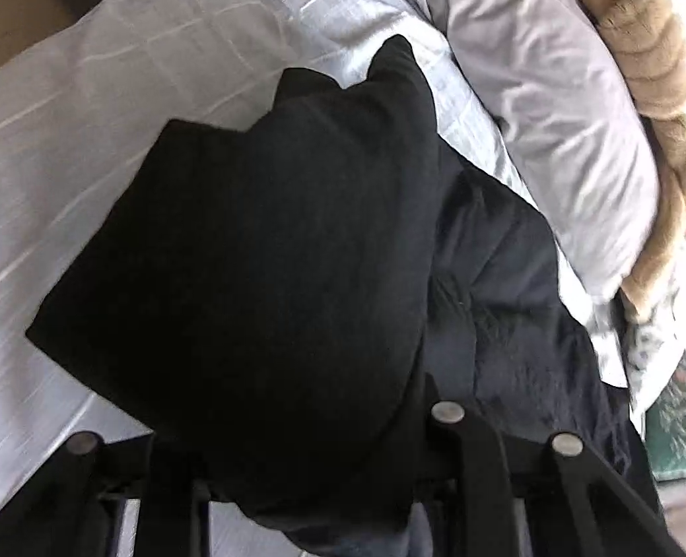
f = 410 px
**If I'm looking through this camera, how far away is the spot at (243, 88)? Report lengths in millimetres. A rough figure will do. Digits only.**
242

**Check whether the distance from the camera to the spot at (210, 2) is below 500 mm. True or false?**
True.

**I need to know if the spot at (655, 313) is closer than 1000 mm to the camera. True or false?**
True.

**Which one is more distant from the lens: the spot at (409, 410) or the spot at (72, 169)?**
spot at (72, 169)

